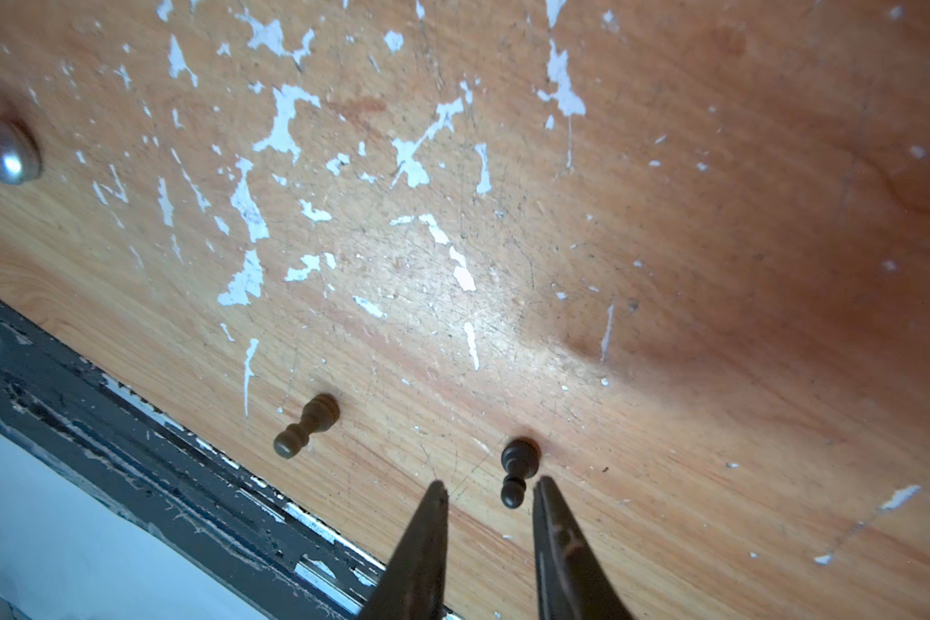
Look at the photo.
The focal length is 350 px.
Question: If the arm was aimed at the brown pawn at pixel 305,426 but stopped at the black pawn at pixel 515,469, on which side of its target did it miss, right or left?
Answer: right

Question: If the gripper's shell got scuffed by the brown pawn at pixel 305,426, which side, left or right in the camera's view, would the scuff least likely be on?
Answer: right

